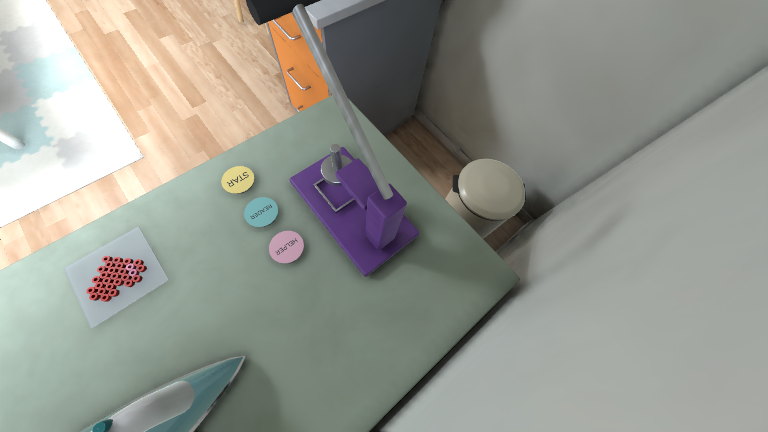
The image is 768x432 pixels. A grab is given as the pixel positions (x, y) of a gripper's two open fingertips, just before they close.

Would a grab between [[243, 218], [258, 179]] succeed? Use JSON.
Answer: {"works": false, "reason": "slips"}

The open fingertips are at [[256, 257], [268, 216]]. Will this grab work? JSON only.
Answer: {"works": false, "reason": "finger_hits_object"}

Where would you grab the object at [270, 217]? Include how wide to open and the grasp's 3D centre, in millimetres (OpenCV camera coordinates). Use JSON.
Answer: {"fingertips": [[242, 226], [281, 200]], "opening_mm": 83, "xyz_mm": [-227, -6, 537]}

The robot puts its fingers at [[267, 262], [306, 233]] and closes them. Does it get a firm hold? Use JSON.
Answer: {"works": true}

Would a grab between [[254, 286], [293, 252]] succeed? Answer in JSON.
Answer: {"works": false, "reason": "finger_hits_object"}

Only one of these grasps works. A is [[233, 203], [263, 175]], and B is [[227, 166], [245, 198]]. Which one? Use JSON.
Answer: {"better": "B", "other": "slips"}

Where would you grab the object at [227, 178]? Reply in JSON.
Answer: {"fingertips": [[219, 192], [257, 169]]}

